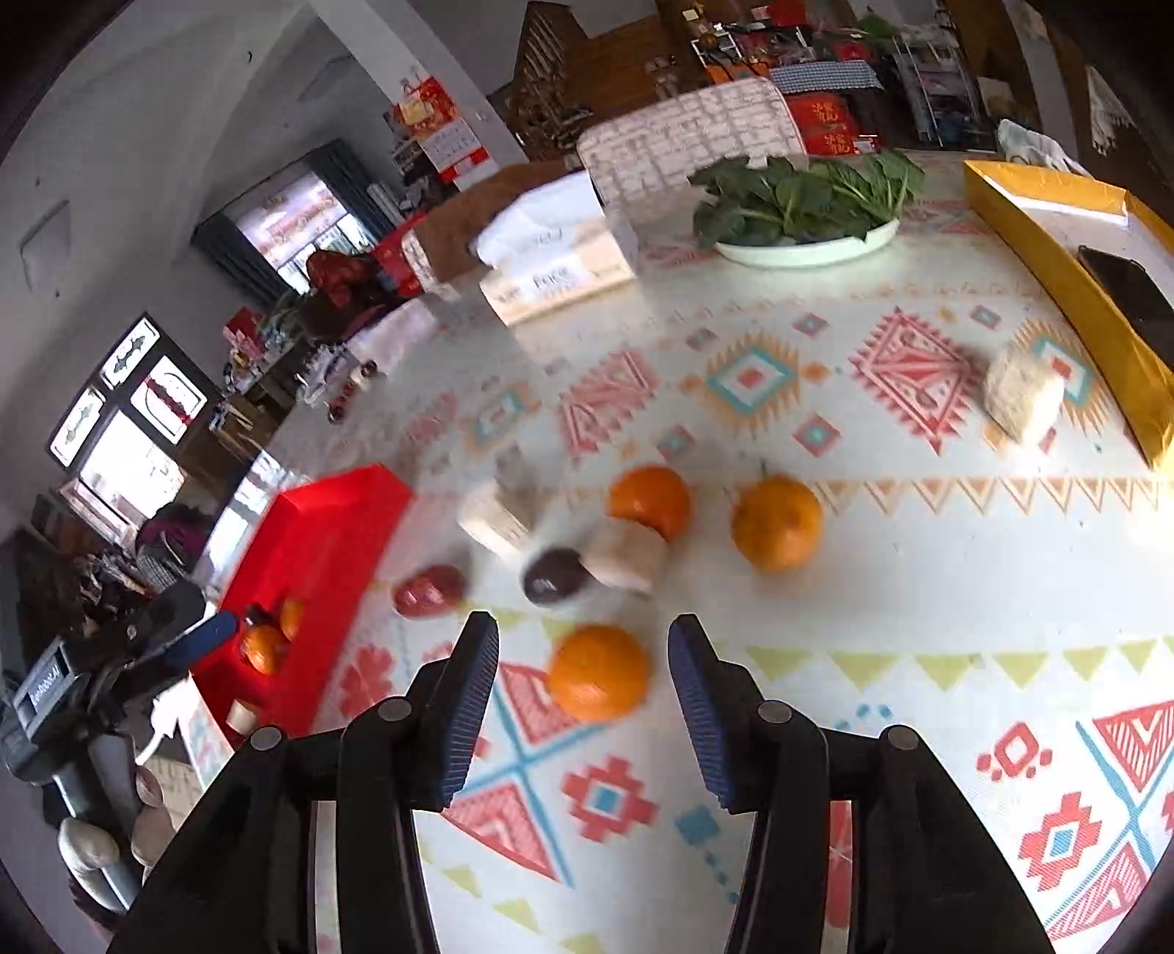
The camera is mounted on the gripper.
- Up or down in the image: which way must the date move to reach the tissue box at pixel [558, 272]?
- up
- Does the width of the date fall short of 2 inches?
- yes
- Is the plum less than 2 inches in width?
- yes
